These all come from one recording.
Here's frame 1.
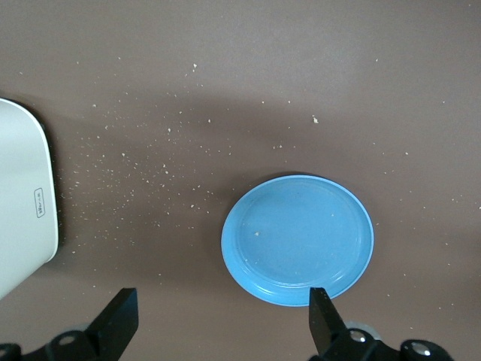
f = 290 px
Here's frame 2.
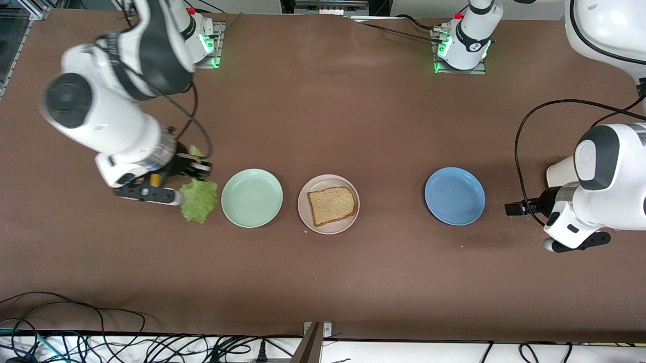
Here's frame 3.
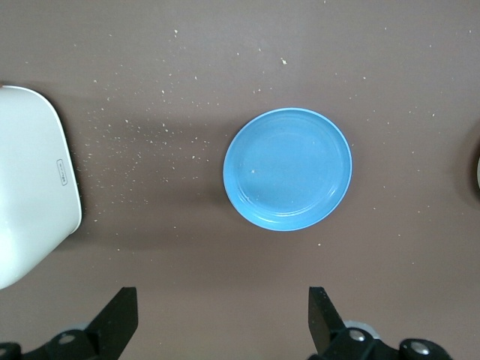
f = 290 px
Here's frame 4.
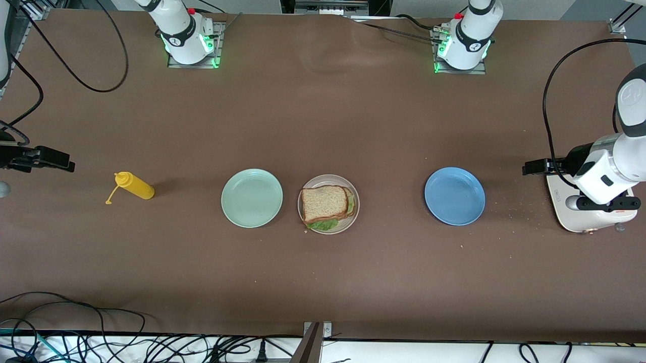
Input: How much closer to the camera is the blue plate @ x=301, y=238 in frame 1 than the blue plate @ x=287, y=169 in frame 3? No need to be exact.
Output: 6 cm.
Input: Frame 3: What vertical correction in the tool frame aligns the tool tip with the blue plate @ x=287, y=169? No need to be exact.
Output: 6 cm up.
